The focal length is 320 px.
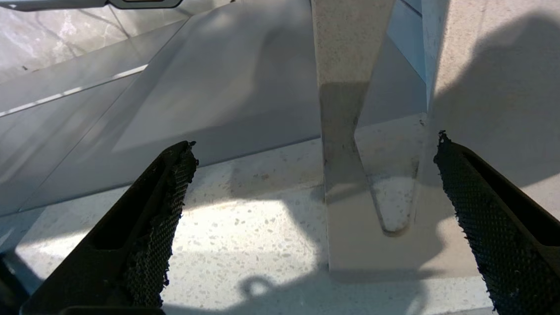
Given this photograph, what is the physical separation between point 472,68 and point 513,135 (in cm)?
4.0

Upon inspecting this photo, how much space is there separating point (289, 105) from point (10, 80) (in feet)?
3.371

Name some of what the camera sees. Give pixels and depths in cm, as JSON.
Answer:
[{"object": "oblong cutout", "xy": [394, 202], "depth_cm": 16.7}]

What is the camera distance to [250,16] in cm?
61.4

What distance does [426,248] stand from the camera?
18.7cm

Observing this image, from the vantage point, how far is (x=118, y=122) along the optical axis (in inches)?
15.75

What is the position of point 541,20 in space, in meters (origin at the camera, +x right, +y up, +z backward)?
(0.089, 0.046, -0.107)

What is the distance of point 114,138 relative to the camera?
1.199 feet

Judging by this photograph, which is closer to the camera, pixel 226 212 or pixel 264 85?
pixel 226 212

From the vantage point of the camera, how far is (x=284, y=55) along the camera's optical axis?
40.0 cm

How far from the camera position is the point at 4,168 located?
16.02 inches

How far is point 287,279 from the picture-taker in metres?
0.228

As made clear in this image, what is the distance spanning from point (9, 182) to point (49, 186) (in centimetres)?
8.6

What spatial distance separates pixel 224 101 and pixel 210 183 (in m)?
0.168

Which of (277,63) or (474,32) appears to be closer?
(474,32)

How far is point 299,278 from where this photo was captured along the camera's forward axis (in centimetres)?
22.8

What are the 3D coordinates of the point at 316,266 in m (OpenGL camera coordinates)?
(0.025, -0.074, -0.217)

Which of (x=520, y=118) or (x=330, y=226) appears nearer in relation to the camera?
(x=520, y=118)
